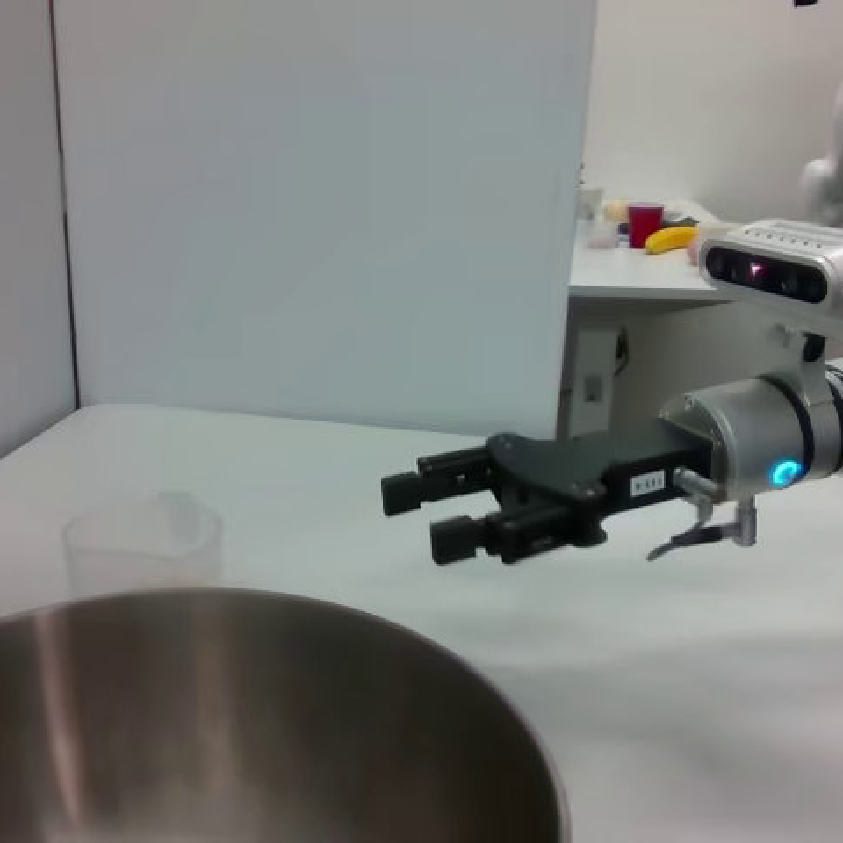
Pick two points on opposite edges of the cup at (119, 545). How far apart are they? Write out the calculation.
Actual span ≈ 6.9 cm
Edges: (64, 551), (221, 536)
Apparent span = sqrt((221 - 64)^2 + (551 - 536)^2) = 158 px
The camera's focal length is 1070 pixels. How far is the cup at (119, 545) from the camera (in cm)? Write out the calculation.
Distance from the camera = focal length * actual span / apparent span = 1070 * 6.9 / 158 = 46.7 cm
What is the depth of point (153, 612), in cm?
39.4
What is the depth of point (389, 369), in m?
0.85
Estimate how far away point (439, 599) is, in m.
0.58
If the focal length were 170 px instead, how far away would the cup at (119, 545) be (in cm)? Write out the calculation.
Distance from the camera = focal length * actual span / apparent span = 170 * 6.9 / 158 = 7.4 cm
